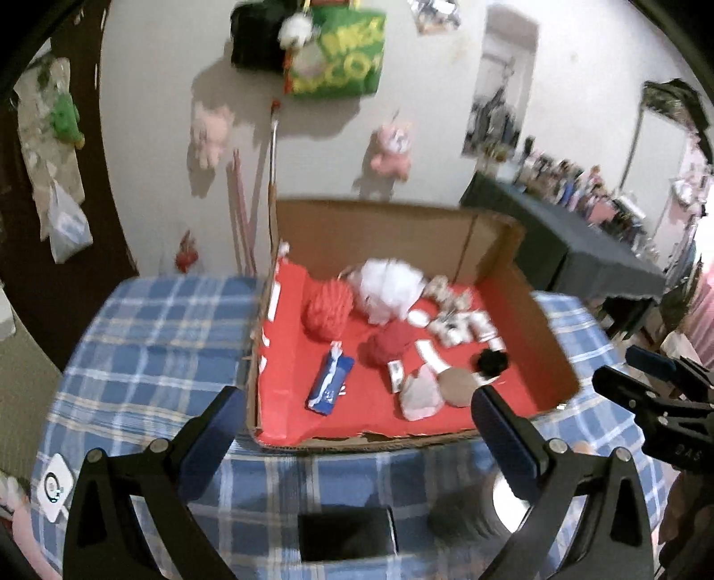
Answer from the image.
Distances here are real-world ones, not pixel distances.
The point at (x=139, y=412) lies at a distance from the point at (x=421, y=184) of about fifty inches.
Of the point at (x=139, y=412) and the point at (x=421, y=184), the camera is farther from the point at (x=421, y=184).
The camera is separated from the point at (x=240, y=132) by thirty-five inches.
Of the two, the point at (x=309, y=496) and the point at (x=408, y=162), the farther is the point at (x=408, y=162).
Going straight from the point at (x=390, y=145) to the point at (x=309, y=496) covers forty-three inches.
